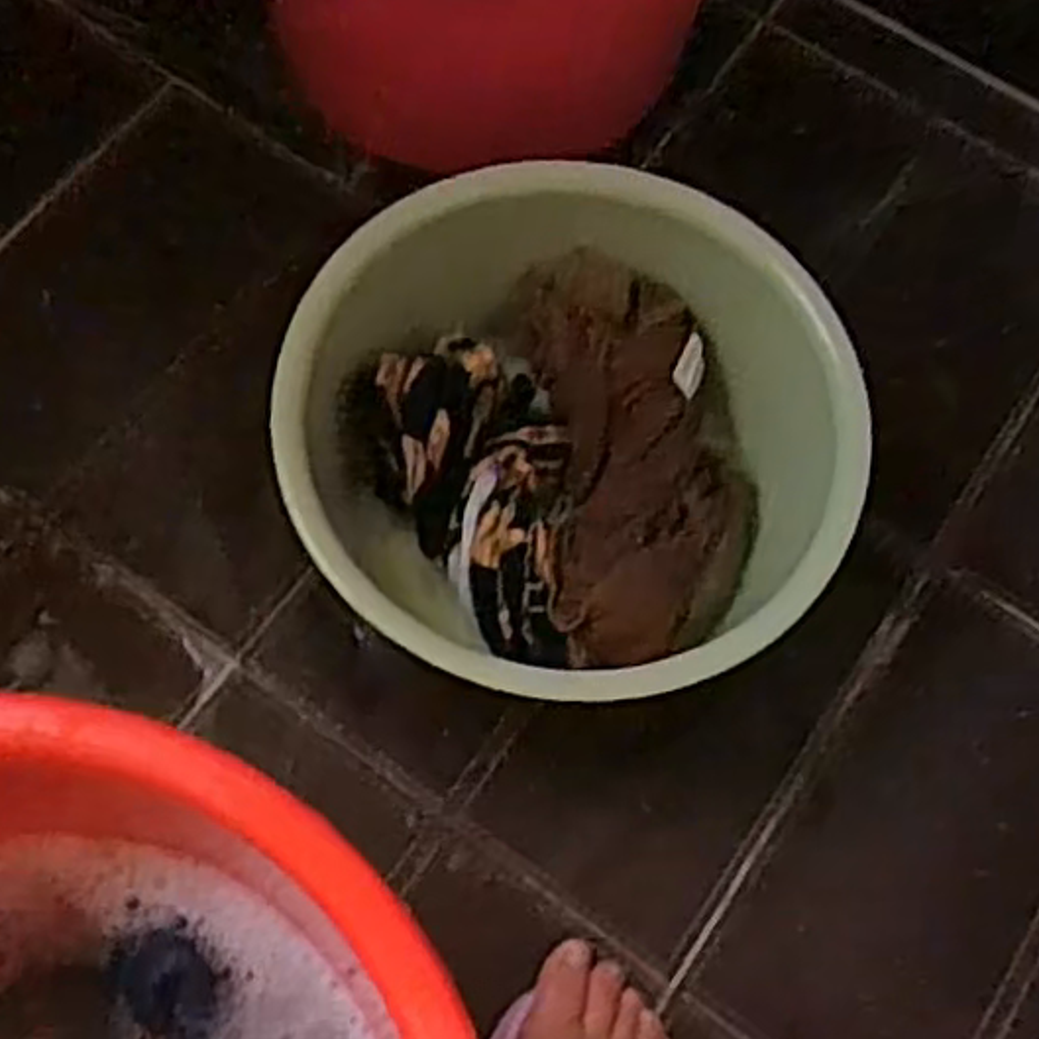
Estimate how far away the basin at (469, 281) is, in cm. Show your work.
Endpoints: (271, 432), (874, 432)
Actual size ~ 34.4 cm
Size in pixels = 874 - 271 = 603 px
Focal length ~ 1270 px
Distance from the camera = focal length * actual size / size in pixels = 1270 * 34.4 / 603 = 72.5 cm
